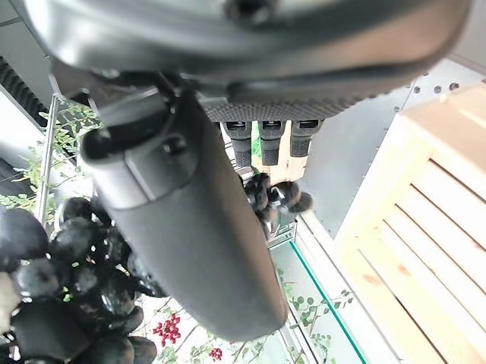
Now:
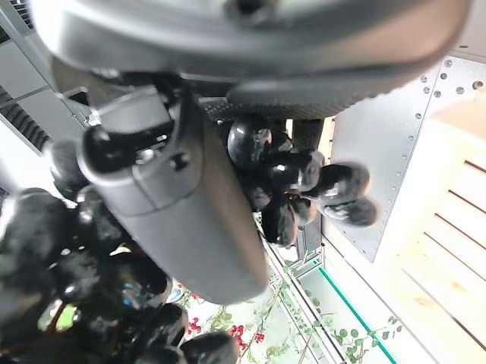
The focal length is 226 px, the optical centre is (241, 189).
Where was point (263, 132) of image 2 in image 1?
moved
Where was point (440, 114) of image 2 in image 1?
[410, 112]
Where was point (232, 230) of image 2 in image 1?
moved
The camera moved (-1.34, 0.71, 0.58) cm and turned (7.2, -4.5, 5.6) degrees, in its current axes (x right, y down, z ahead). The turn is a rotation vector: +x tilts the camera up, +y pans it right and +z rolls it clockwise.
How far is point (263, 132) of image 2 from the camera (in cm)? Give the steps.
In image 1: it moved, so can't triangulate
Depth by eye ≈ 9.0 cm
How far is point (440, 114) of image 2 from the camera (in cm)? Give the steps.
In image 1: (410, 112)
Lens distortion: small
With the camera's turn undone = (410, 112) rotated by (-7.2, 4.5, -5.6) degrees = (424, 122)
Disparity in x = 424 - 440 = -16 px
Pixels from centre = 424 - 241 = 183 px
Depth = (focal length * move right - pixels from centre * move ahead) / disparity = (226 * (-1.34) - 183 * 0.58) / (-16) = (-302.84 - 106.14) / (-16) = -408.98 / (-16) = 25.6 cm
